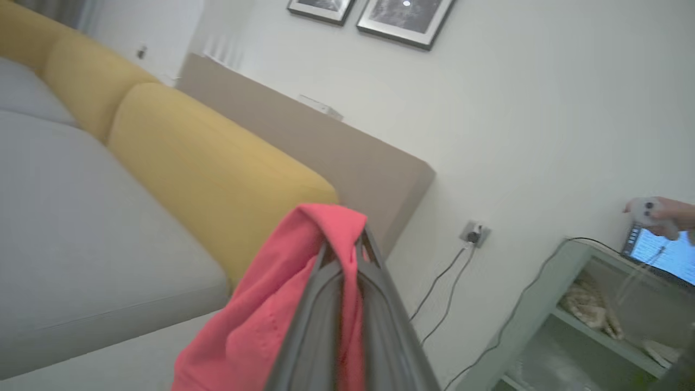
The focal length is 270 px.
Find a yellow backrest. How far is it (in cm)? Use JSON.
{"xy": [223, 180], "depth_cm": 84.8}
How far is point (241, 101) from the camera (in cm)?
126.1
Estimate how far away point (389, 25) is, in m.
1.244
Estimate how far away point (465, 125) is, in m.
1.110
